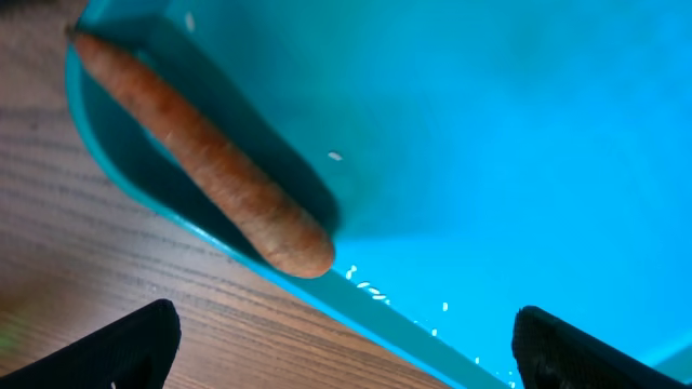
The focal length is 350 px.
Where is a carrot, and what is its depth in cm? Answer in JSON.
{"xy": [287, 237], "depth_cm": 14.1}
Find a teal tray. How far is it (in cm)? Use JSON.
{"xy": [469, 124], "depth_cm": 15.6}
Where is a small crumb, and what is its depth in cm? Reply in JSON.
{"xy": [188, 15], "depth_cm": 12.3}
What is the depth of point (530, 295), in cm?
21.5
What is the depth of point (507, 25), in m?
0.137
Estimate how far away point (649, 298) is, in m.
0.230
